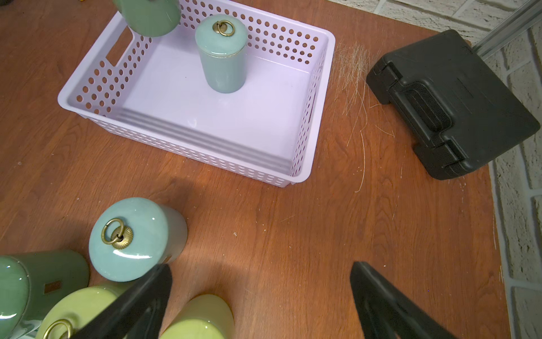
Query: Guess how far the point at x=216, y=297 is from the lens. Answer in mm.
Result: 258 millimeters
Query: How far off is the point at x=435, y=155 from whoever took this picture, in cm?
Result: 31.8 centimeters
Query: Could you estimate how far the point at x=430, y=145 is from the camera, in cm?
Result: 31.8 centimeters
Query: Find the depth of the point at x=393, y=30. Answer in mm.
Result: 452 millimeters
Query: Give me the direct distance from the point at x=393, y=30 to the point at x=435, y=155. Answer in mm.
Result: 315 millimeters
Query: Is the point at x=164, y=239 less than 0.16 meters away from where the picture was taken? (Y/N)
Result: N
